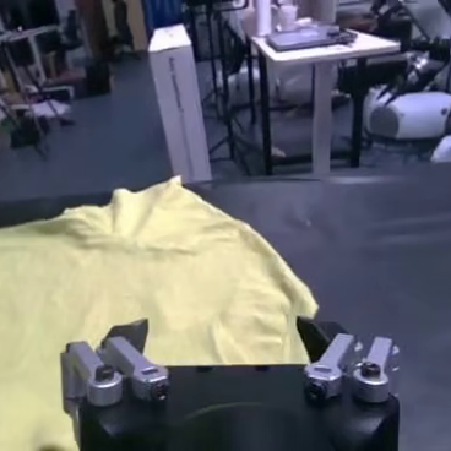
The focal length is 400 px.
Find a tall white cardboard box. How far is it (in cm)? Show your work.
Pixel: (173, 68)
Edge pixels: (159, 109), (200, 101)
Apparent span = sqrt((200 - 159)^2 + (109 - 101)^2) = 42 px
Actual span ≈ 11.9 cm
Depth = focal length * actual span / apparent span = 400 * 11.9 / 42 = 113.3 cm
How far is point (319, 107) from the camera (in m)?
1.387
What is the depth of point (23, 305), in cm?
36.1
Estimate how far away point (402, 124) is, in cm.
245.0
